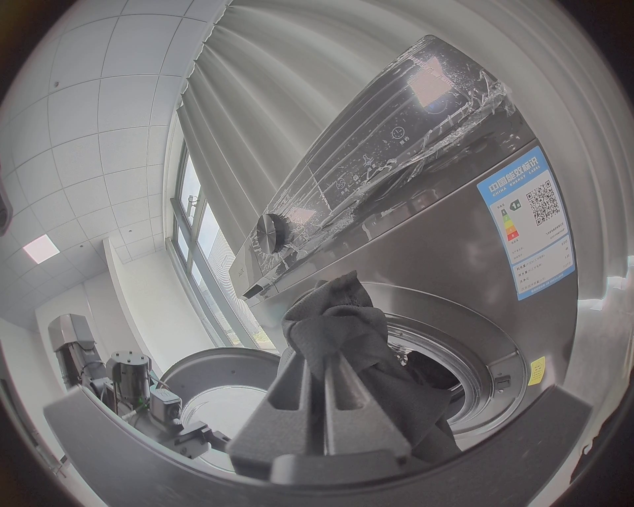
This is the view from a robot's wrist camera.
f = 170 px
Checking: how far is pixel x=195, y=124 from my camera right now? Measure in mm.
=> Its depth is about 989 mm.
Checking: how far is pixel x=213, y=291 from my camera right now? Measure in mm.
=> Its depth is about 2275 mm.
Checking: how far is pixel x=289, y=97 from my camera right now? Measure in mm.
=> Its depth is about 630 mm.
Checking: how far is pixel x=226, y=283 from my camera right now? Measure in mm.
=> Its depth is about 2179 mm.
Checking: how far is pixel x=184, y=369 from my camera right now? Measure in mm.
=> Its depth is about 266 mm.
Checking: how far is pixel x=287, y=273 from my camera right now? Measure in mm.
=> Its depth is about 258 mm.
